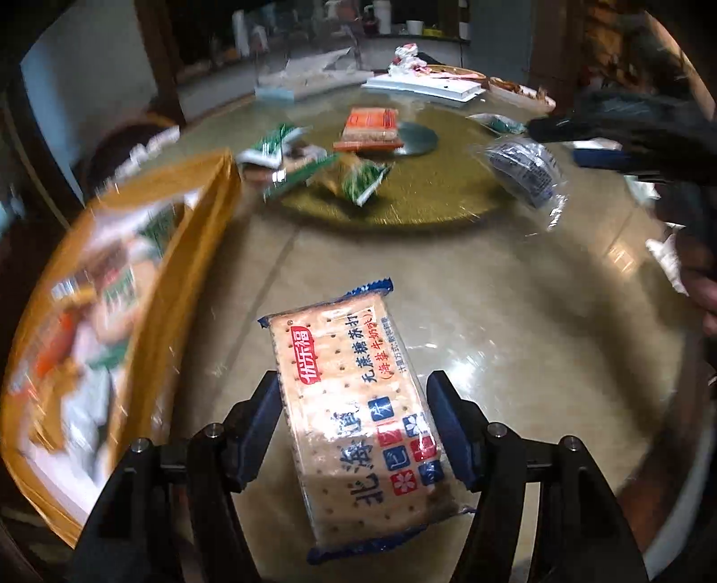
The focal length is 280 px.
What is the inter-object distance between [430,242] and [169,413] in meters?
0.223

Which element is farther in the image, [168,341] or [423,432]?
[168,341]

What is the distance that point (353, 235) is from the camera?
23.3cm

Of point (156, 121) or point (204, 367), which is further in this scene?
point (156, 121)

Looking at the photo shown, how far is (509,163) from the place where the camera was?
0.607 feet

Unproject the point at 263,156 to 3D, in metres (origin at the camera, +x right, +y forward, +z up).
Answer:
(-0.081, 0.211, 0.130)

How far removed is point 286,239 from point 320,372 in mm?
162

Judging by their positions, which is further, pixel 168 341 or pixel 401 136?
pixel 401 136

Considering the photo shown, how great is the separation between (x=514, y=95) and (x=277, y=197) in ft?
2.190

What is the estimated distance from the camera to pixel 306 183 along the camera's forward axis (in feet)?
0.754

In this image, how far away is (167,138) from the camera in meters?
0.517

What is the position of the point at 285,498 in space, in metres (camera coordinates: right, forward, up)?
(-0.041, 0.129, -0.114)

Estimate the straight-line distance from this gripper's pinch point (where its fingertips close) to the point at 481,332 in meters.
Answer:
0.100

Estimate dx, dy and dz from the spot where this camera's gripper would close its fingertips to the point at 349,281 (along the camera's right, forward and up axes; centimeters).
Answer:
(-0.4, 7.7, 5.1)

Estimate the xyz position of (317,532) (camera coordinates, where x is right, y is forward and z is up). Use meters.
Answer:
(-0.014, 0.074, -0.083)

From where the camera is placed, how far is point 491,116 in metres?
0.289

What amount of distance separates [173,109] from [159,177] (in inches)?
53.94

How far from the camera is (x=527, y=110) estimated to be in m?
0.429

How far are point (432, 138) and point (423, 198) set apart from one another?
13.0cm

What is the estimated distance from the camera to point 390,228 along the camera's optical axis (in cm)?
22.2

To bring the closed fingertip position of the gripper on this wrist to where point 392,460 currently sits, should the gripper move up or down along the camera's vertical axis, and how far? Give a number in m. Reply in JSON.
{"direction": "down", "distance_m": 0.022}

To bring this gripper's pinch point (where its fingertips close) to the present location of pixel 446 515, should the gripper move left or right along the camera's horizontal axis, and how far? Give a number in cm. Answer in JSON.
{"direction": "right", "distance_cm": 3.3}

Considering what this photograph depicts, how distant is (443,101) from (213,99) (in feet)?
4.323

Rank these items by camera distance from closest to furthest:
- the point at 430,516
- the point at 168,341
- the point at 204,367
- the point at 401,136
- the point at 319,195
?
the point at 430,516 → the point at 168,341 → the point at 204,367 → the point at 319,195 → the point at 401,136

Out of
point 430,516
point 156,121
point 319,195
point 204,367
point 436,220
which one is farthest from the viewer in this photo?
point 156,121

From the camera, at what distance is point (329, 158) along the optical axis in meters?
0.220

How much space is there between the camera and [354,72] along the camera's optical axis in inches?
18.81
